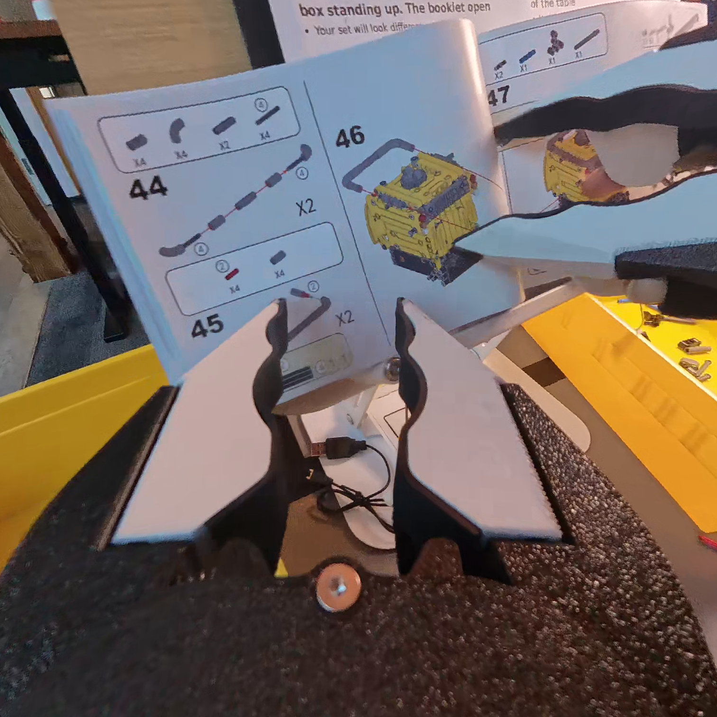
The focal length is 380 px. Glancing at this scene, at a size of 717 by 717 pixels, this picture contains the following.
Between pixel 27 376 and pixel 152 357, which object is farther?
pixel 27 376

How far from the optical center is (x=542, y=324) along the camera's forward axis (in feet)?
1.351

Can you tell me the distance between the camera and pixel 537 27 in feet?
0.587

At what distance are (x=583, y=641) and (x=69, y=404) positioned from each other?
344mm

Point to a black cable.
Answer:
(344, 447)

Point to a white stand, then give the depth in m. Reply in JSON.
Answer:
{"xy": [505, 318], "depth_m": 0.202}

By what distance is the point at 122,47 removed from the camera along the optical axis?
0.422ft

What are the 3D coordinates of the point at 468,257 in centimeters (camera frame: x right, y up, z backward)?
(4.9, 4.6, -17.2)

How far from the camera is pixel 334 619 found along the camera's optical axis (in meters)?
0.051

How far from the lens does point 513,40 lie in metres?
0.179

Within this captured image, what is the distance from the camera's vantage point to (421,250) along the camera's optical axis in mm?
166

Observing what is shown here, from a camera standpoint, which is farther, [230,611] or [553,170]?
[553,170]

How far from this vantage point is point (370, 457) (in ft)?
1.086

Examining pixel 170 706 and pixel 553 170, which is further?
pixel 553 170

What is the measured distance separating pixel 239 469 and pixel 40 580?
0.031 m

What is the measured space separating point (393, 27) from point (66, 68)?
53.88 inches

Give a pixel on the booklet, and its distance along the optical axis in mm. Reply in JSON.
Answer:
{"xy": [288, 194], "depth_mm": 148}

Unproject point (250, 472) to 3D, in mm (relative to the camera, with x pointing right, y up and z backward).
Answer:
(-21, -21, -73)

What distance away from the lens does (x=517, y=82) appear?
0.185 meters

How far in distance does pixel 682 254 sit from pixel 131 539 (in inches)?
6.28
